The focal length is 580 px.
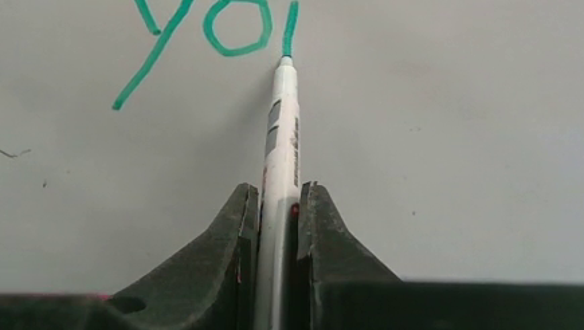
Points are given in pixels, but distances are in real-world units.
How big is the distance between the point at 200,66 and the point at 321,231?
0.384 ft

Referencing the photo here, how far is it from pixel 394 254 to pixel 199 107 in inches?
4.56

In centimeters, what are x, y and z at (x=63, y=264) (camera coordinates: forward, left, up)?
(25.4, 9.7, -4.2)

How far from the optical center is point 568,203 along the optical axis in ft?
0.860

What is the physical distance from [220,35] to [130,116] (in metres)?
0.046

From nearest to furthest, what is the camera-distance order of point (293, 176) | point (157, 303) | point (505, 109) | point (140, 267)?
point (157, 303) → point (293, 176) → point (505, 109) → point (140, 267)

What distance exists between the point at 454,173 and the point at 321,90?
0.072 m

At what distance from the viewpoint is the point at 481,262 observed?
280 mm

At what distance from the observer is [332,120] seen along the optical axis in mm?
224

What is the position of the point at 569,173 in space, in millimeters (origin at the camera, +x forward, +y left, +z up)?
(252, -123, -4)

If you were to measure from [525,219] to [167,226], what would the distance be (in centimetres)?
16.1

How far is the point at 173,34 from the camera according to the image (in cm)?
19.8

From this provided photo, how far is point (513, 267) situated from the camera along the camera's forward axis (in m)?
0.285

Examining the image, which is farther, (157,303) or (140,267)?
(140,267)

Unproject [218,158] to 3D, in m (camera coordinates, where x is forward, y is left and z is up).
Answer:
(0.230, 0.029, 0.003)

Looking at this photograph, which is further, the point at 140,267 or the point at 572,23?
the point at 140,267

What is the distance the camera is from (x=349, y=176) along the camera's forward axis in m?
0.241

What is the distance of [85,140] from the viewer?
219 mm

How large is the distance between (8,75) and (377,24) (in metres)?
0.129

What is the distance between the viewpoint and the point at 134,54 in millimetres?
201

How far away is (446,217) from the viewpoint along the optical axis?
0.260 m

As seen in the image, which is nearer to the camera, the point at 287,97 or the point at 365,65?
the point at 287,97

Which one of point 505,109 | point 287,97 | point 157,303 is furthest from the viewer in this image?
point 505,109
